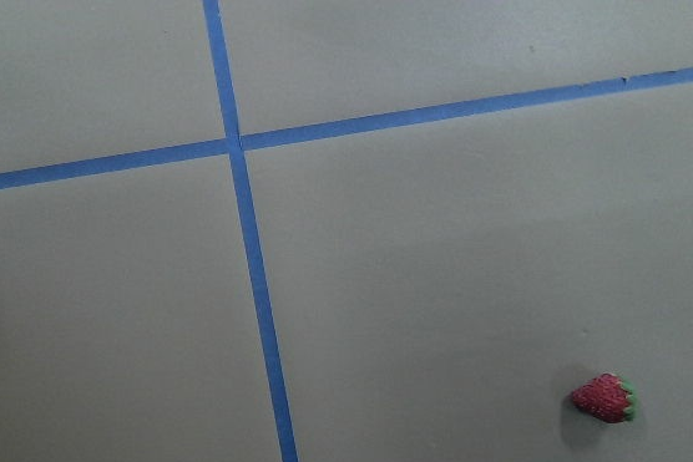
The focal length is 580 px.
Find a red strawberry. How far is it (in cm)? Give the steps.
Position in the image: (606, 397)
Edges: (597, 417), (616, 377)
Span in the image = sqrt((616 - 597)^2 + (417 - 377)^2) = 44 px
Real span ≈ 2.8 cm
Depth = focal length * real span / span in the image = 580 * 2.8 / 44 = 36.9 cm
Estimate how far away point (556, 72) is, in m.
0.386
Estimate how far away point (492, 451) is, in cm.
37.7
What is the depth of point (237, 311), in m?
0.369
